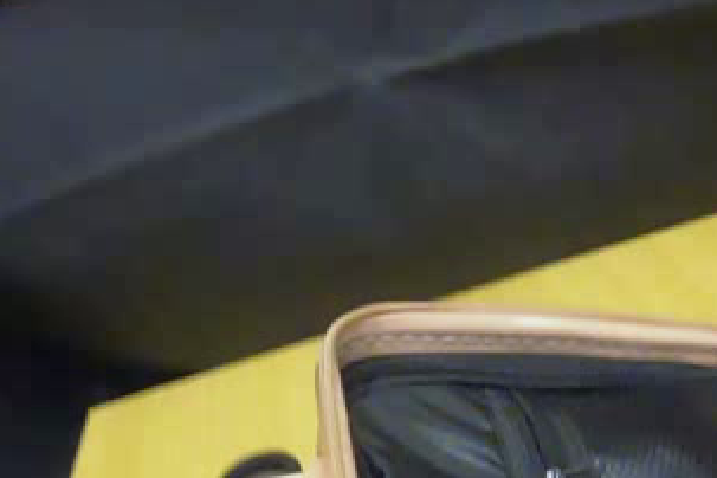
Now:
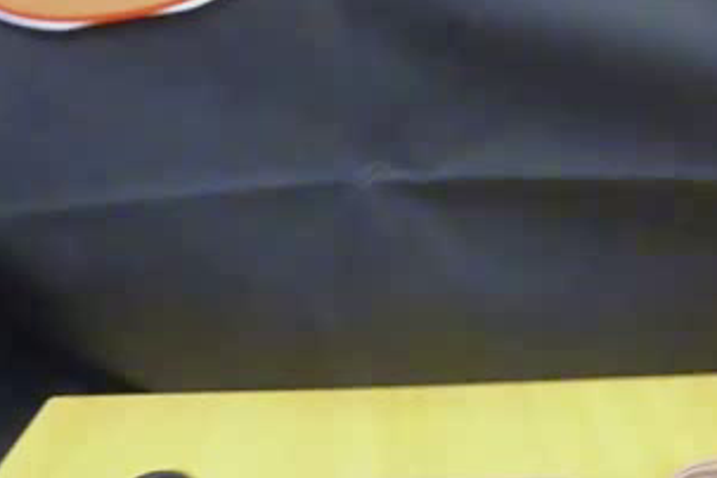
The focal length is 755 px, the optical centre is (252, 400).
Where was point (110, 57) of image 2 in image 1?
[43, 20]
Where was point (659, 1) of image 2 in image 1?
out of view
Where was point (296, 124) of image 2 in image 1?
[277, 37]
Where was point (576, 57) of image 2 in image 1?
out of view
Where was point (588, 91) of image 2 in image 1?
out of view
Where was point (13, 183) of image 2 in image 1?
out of view
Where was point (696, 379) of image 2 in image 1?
out of view
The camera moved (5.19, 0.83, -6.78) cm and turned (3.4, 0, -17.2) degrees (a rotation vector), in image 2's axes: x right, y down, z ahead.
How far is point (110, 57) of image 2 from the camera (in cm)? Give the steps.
Match in image 1: (43, 20)
Lens distortion: too large to triangulate
Estimated depth ≈ 46.5 cm
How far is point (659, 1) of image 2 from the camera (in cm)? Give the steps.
Match in image 1: out of view, so can't triangulate
Estimated depth ≈ 38.3 cm
